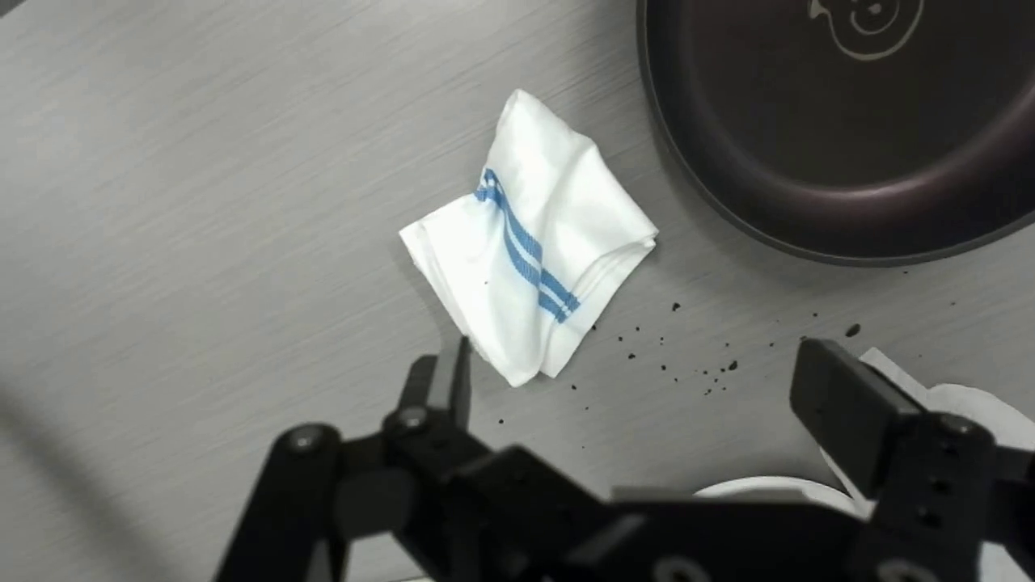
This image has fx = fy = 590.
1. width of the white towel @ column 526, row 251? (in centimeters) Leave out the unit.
15.7
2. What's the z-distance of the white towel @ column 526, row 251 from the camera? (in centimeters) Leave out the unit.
41.2
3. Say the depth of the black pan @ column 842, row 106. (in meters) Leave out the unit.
0.390
